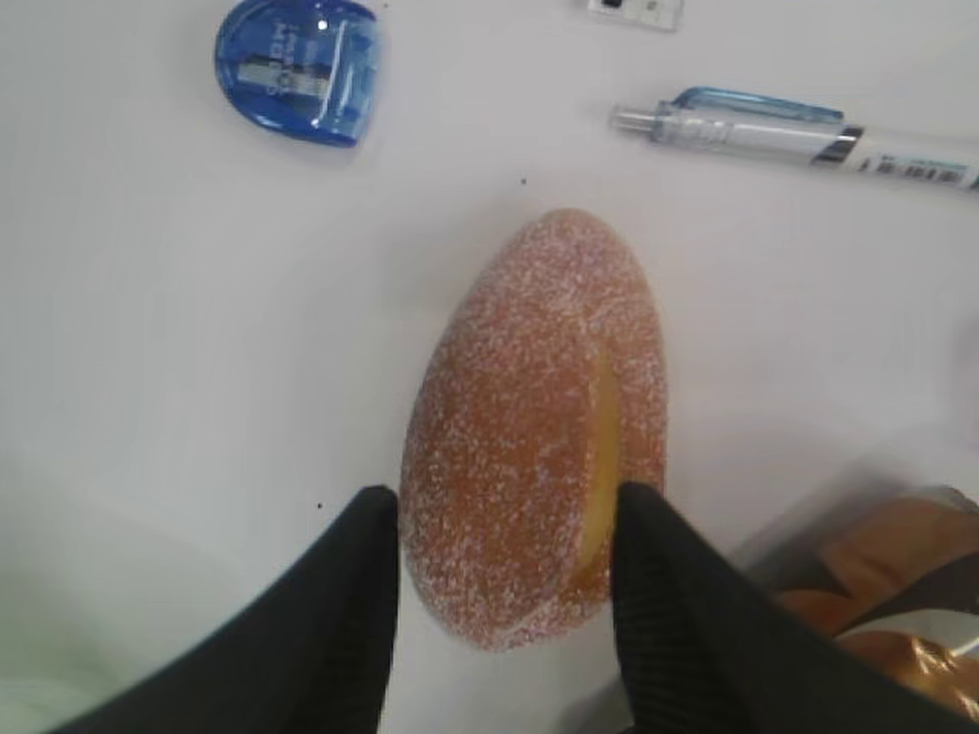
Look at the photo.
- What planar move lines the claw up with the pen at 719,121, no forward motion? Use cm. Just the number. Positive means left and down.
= (-5.6, -5.6)
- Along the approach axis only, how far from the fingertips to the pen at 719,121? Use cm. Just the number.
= 10.1
